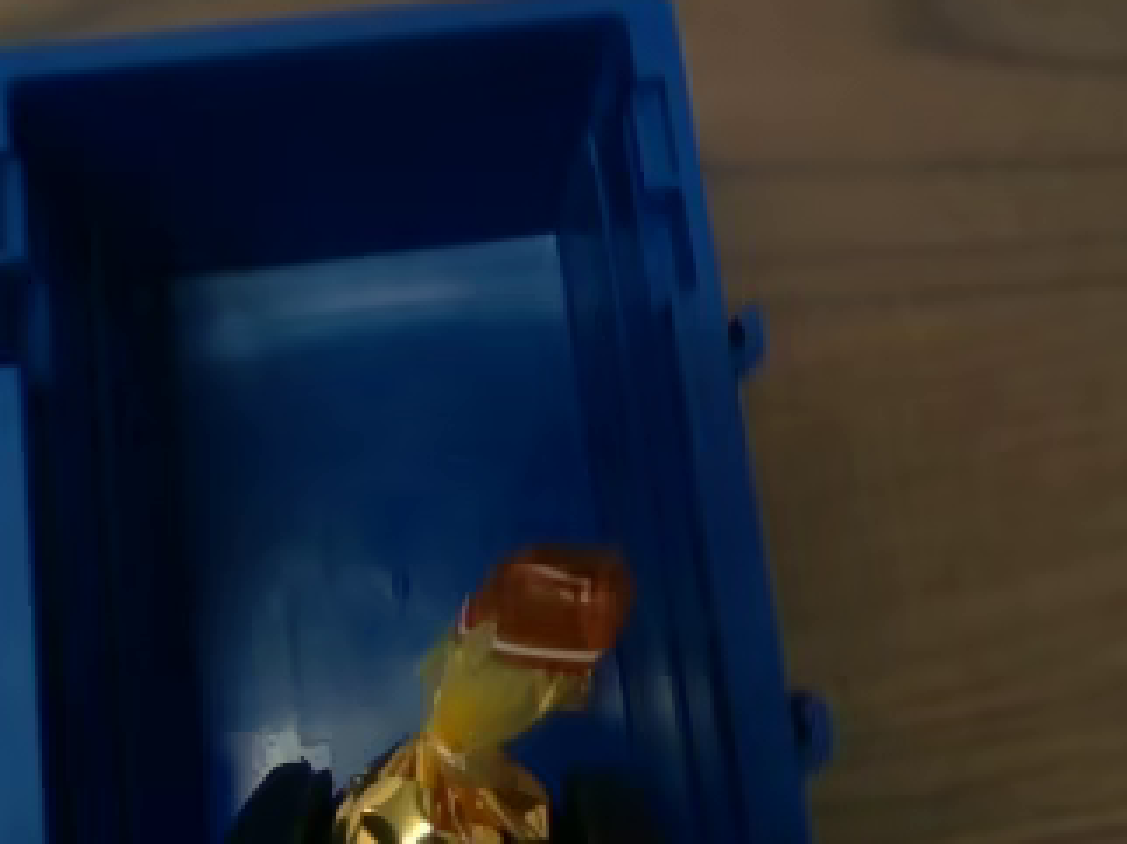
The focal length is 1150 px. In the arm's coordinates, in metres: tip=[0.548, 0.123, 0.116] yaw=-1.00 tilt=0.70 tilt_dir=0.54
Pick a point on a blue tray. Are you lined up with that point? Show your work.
Blue tray: pixel (705, 485)
Spot straight below the gripper: (473, 772)
Gap right in the image ≈ 0.029 m
Gap up in the image ≈ 0.032 m
Image right, in the arm's axes = (cos(yaw), sin(yaw)) = (cos(-1.00), sin(-1.00)) = (0.540, -0.841)
Image up, in the arm's axes = (-sin(yaw), cos(yaw)) = (0.841, 0.540)
Move = gap right * image right + gap up * image up = 0.029 * (0.540, -0.841) + 0.032 * (0.841, 0.540) = (0.043, -0.007) m
Target = tip + move = (0.548, 0.123) + (0.043, -0.007) = (0.591, 0.116) m
Length of the move = sqrt(0.043^2 + (-0.007)^2) = 0.044 m
Lined up (within 0.02 m)? 0.044 >= 0.02, so no
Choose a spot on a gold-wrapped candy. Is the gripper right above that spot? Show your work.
Gold-wrapped candy: pixel (470, 779)
Spot straight below the gripper: (473, 772)
Gap right in the image ≈ -0.001 m
Gap up in the image ≈ 0.001 m
Image right, in the arm's axes = (cos(yaw), sin(yaw)) = (cos(-1.00), sin(-1.00)) = (0.540, -0.841)
Image up, in the arm's axes = (-sin(yaw), cos(yaw)) = (0.841, 0.540)
Move = gap right * image right + gap up * image up = -0.001 * (0.540, -0.841) + 0.001 * (0.841, 0.540) = (0.000, 0.001) m
Target = tip + move = (0.548, 0.123) + (0.000, 0.001) = (0.548, 0.124) m
Length of the move = sqrt(0.000^2 + 0.001^2) = 0.001 m
Lined up (within 0.02 m)? 0.001 < 0.02, so yes
